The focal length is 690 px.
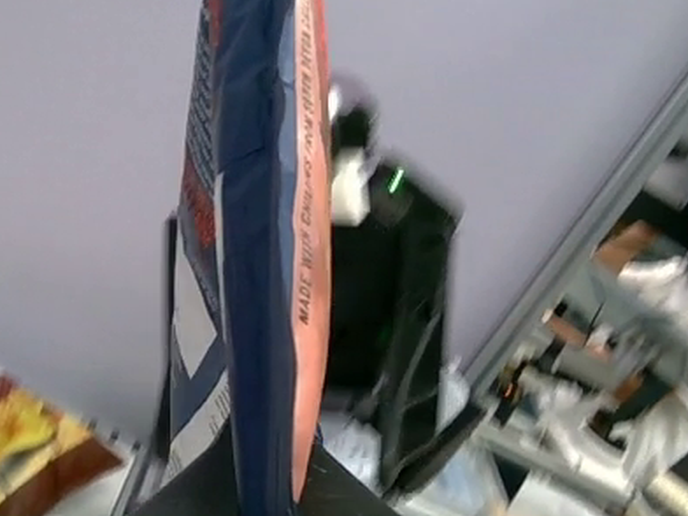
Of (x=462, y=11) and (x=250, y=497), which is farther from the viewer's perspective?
(x=462, y=11)

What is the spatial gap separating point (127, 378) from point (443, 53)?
51.9 centimetres

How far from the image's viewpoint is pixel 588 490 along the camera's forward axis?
1.28 m

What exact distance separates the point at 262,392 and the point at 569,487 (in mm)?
1322

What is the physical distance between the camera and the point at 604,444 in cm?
133.0

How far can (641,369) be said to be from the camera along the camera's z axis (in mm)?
986

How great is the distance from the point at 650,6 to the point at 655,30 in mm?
25

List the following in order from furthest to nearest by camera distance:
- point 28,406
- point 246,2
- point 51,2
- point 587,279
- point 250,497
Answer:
1. point 587,279
2. point 51,2
3. point 28,406
4. point 246,2
5. point 250,497

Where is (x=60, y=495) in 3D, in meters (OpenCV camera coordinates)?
(-0.262, 0.220, 0.595)

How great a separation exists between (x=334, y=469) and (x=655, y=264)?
2.897ft

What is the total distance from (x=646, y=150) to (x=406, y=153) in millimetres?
259

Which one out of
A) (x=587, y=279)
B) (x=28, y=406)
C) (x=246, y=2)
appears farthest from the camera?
(x=587, y=279)

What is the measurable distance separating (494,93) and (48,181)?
0.49 meters

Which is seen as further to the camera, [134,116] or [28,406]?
[134,116]

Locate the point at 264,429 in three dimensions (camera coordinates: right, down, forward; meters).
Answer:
(-0.011, 0.024, 0.094)

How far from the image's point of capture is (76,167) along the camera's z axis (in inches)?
28.69

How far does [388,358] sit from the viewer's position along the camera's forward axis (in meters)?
0.32

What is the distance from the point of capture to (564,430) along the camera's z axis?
51.85 inches

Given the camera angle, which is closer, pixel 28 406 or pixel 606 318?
pixel 28 406

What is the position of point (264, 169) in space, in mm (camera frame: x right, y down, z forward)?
(-11, -12, 98)

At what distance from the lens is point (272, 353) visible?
9.5 cm

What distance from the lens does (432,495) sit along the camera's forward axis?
1027 mm

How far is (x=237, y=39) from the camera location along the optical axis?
0.342 ft
